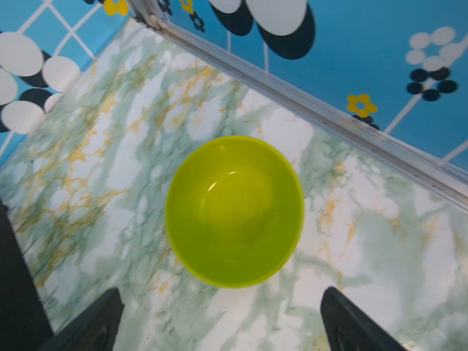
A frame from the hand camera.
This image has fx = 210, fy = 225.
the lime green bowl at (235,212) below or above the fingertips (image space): above
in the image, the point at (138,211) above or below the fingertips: above
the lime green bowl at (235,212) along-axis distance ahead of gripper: 11.4 centimetres
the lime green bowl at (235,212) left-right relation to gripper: right
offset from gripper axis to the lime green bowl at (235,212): right by 1.9 centimetres, down by 3.2 centimetres
